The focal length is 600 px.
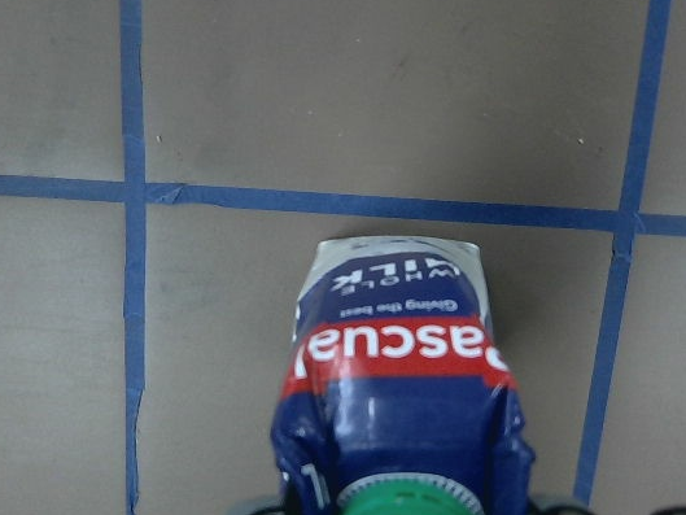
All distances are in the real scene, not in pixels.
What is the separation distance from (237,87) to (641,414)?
0.857 ft

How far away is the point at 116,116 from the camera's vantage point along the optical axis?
0.923ft

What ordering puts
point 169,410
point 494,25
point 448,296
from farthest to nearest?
1. point 169,410
2. point 494,25
3. point 448,296

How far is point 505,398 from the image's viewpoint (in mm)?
132

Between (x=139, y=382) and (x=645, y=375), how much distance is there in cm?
26.0

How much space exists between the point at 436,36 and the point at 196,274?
16.1cm

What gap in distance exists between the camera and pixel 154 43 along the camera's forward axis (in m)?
0.27

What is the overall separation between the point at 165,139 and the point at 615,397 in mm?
259

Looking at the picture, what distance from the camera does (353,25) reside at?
10.63 inches

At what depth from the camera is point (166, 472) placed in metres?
0.32

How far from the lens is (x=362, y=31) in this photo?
0.27m

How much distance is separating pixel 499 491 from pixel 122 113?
9.36 inches

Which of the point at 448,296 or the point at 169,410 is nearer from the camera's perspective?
the point at 448,296

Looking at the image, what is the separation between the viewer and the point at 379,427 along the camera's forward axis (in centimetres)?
12.9

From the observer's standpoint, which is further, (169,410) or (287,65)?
(169,410)

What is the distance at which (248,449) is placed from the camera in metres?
0.32

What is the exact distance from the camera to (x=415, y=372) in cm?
13.6

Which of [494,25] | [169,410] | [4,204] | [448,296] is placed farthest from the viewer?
[169,410]

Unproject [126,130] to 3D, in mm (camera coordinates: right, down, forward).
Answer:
(-102, -60, 283)

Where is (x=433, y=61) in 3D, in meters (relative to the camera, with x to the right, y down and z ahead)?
(0.042, -0.090, 0.273)

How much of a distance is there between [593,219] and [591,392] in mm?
90

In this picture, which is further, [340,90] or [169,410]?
[169,410]

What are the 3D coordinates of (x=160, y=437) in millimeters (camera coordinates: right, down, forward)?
(-97, 95, 319)
